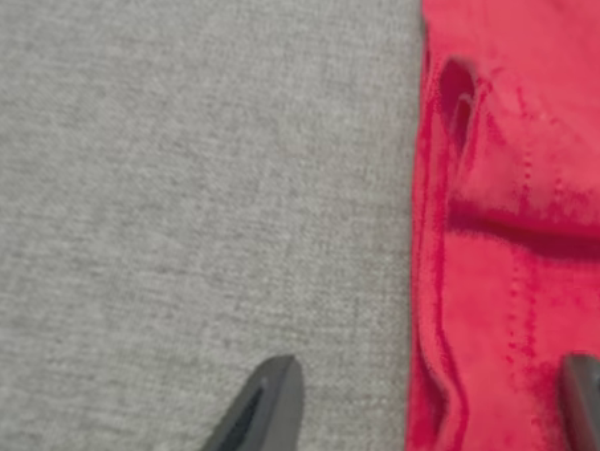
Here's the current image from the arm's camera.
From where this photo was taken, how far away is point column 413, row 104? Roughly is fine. 15 centimeters.
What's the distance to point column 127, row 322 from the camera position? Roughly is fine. 11 centimeters.
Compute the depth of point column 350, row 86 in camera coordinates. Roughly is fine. 15 centimeters.
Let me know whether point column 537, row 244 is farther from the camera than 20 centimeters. No.
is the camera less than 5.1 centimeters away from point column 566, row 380 No.
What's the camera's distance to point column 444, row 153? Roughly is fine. 13 centimeters.
